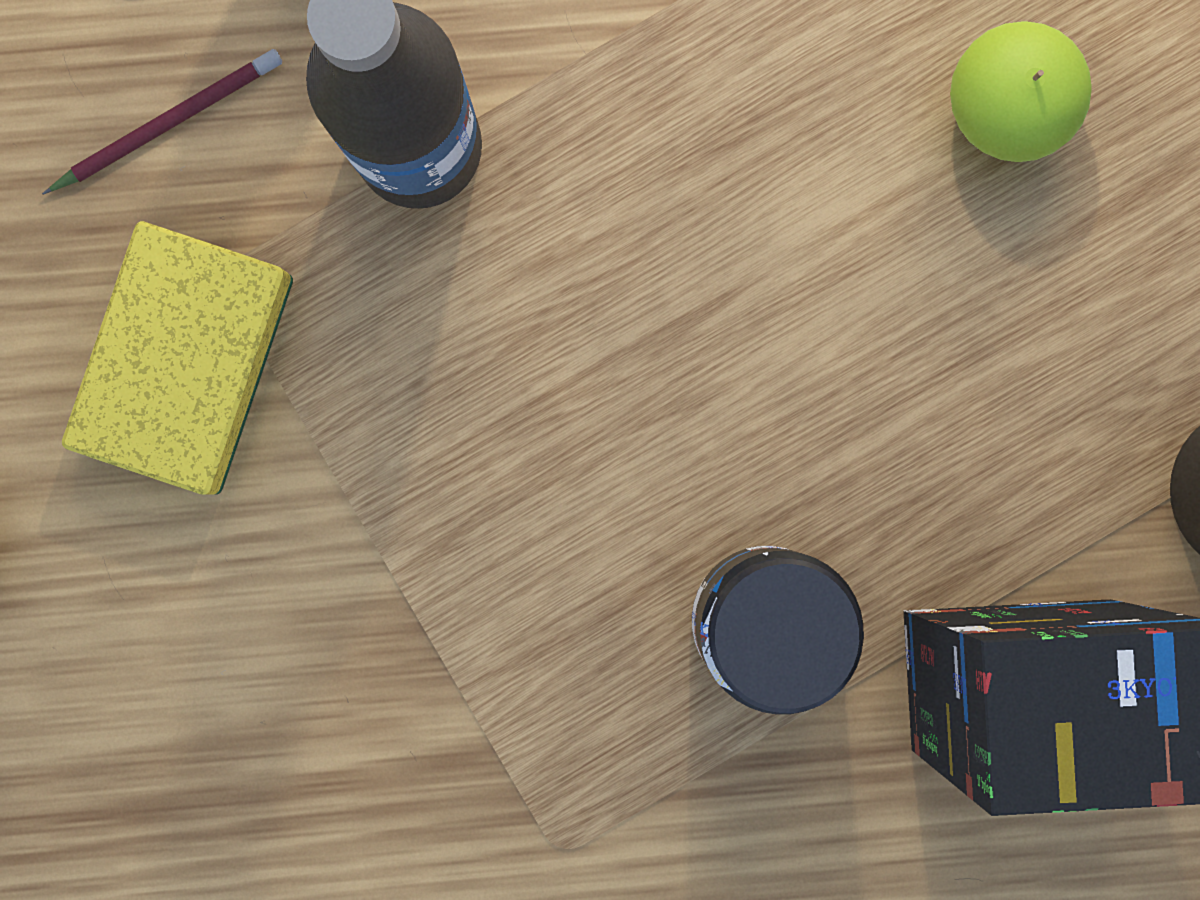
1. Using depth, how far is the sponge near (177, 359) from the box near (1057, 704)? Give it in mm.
409
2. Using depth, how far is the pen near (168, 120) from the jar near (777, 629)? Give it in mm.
366
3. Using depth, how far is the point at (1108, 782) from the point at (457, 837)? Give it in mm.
313
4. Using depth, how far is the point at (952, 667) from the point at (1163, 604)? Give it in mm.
168
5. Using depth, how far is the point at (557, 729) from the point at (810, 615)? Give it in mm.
157
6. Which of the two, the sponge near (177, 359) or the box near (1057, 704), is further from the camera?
sponge
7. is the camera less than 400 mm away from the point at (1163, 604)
No
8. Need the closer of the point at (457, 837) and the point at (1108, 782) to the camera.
point at (1108, 782)
